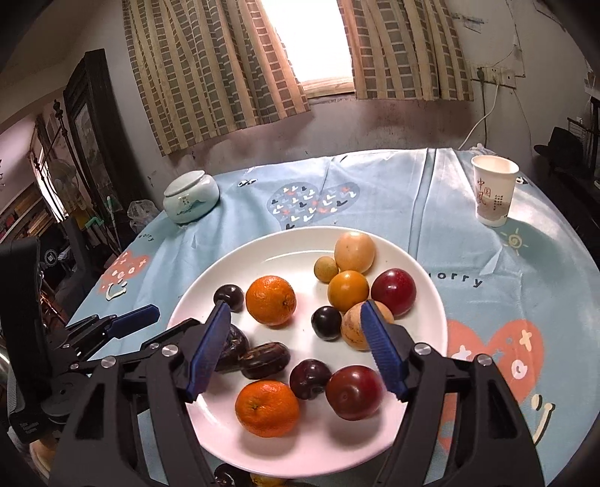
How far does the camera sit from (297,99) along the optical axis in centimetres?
80.8

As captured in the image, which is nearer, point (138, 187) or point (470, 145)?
point (470, 145)

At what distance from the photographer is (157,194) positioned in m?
1.393

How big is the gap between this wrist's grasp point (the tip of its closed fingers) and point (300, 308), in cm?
10.0

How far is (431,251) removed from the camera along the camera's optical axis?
0.237 m

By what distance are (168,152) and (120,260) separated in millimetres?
937

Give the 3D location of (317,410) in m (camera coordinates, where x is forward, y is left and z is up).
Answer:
(0.140, -0.015, -0.125)

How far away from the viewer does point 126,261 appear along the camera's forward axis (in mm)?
407

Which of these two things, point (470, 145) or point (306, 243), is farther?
point (470, 145)

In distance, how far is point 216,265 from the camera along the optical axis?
0.867 feet

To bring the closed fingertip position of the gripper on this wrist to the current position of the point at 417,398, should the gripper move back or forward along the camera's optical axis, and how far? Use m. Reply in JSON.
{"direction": "back", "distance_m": 0.082}

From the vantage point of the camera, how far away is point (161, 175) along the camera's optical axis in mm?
1288

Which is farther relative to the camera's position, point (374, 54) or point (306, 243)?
point (374, 54)

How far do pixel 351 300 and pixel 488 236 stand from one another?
0.208 meters

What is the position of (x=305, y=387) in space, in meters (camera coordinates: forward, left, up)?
(0.141, -0.006, -0.101)

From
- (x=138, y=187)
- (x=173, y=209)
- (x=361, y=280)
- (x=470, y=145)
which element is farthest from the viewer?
(x=138, y=187)

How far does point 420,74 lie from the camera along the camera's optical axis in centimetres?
51.8

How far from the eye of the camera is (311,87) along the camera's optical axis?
799 mm

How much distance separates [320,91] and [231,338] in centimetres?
95.8

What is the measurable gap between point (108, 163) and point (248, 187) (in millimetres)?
1334

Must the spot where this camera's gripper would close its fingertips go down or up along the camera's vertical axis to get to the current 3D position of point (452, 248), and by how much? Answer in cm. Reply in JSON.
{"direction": "up", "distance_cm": 3.2}

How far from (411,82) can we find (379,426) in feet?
2.851

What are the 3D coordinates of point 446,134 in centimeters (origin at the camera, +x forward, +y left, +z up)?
(75.1, -63.4, 47.0)

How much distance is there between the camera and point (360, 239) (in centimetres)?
22.6

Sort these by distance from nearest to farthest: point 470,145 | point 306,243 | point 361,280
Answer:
point 361,280, point 306,243, point 470,145

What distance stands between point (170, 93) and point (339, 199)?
1.069 metres

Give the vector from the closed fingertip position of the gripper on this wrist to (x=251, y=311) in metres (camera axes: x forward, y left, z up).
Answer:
(0.071, 0.043, -0.024)
